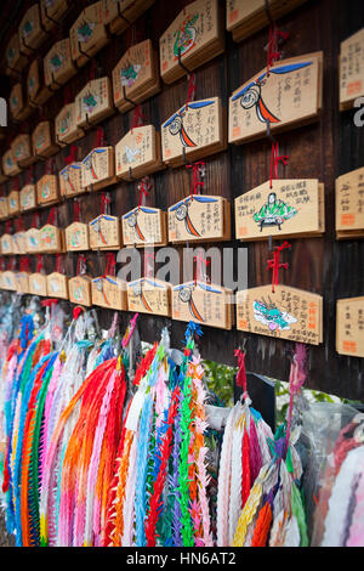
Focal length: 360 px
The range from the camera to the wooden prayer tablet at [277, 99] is 0.478 meters.
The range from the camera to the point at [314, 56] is 0.448 meters.
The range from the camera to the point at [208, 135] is 0.556 meters.
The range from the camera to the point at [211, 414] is 0.597 meters.
